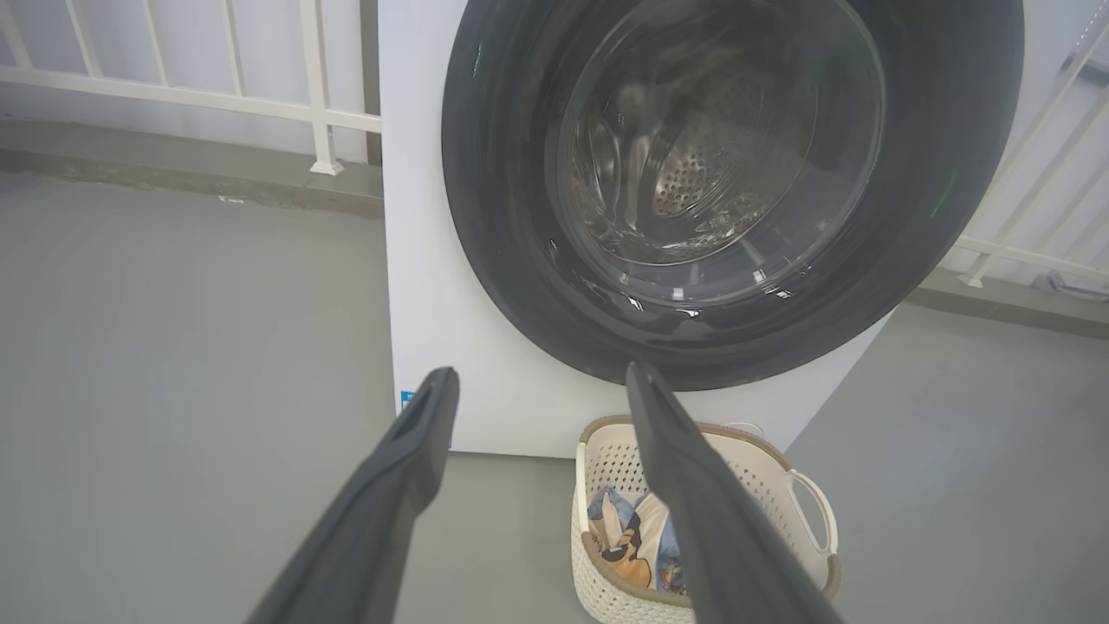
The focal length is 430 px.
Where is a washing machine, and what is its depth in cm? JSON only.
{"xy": [690, 170], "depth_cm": 43.3}
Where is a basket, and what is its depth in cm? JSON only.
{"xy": [613, 601], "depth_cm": 42.4}
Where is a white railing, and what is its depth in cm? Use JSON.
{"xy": [314, 113], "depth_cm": 105.2}
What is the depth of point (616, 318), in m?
0.449
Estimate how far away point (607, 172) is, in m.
0.423
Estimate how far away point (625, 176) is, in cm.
43.0
